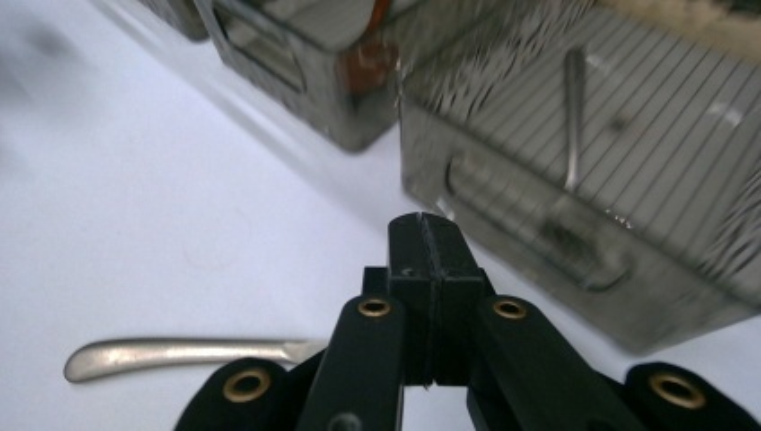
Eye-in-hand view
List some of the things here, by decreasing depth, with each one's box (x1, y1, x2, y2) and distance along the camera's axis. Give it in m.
1. metal utensil: [564, 47, 585, 192], 0.280 m
2. gray plastic basket: [197, 0, 503, 151], 0.191 m
3. metal utensil: [65, 338, 327, 383], 0.188 m
4. gray plastic basket: [402, 0, 761, 352], 0.124 m

